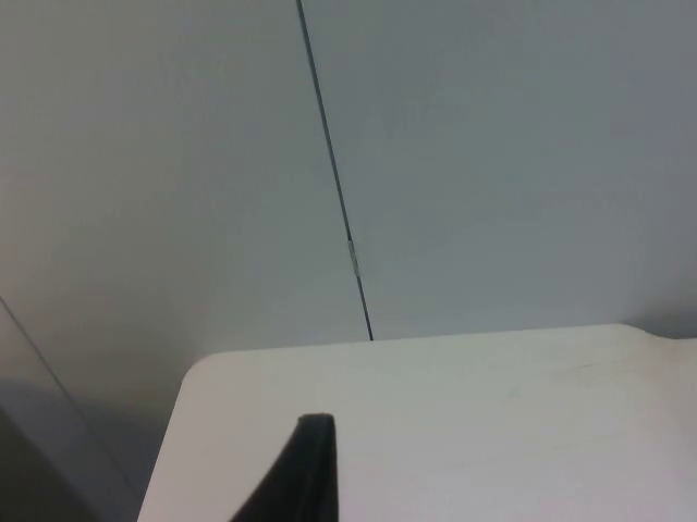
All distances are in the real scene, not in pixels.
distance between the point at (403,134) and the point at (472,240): 14.1cm
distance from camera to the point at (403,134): 58.7cm
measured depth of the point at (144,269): 70.7cm
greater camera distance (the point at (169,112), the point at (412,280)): the point at (412,280)
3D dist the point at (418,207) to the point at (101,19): 31.4cm
